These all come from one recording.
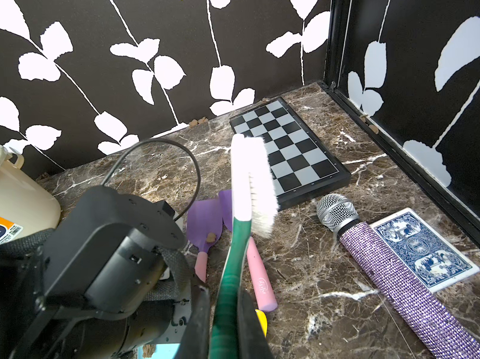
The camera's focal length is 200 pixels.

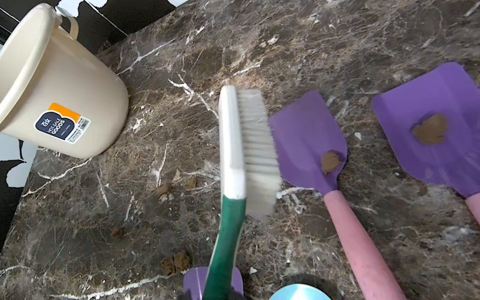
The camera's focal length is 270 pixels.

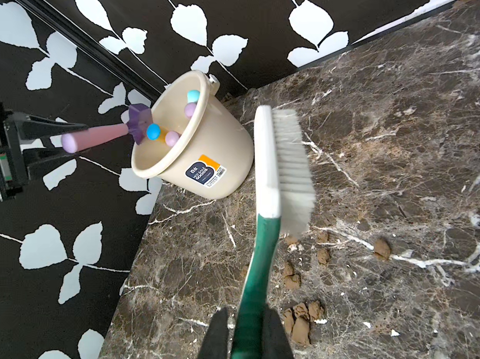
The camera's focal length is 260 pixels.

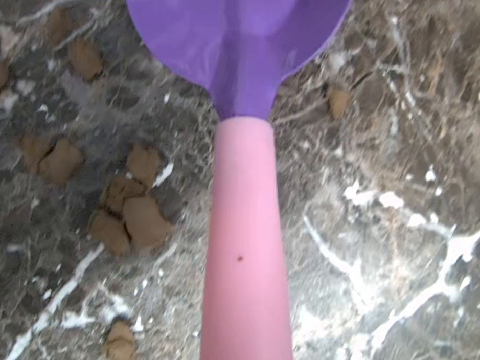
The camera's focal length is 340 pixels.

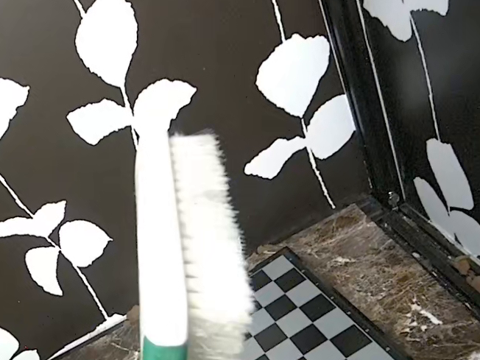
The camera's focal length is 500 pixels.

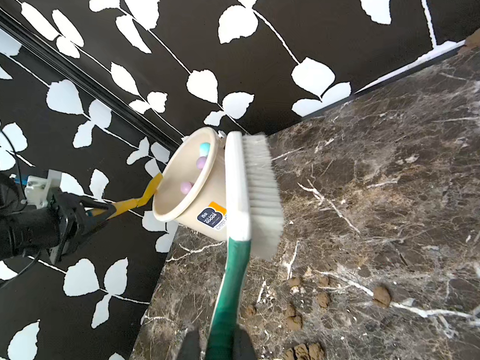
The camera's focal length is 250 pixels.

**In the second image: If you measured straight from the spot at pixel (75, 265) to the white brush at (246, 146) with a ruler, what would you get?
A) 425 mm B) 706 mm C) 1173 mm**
A

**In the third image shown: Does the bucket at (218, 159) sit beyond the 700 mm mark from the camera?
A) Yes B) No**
B

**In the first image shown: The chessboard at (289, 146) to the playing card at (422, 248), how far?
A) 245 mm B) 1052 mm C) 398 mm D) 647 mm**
A

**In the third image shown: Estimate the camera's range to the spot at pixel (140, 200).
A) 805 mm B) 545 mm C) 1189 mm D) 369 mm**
A

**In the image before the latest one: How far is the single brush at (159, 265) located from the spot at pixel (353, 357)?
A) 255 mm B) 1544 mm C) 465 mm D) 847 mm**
C

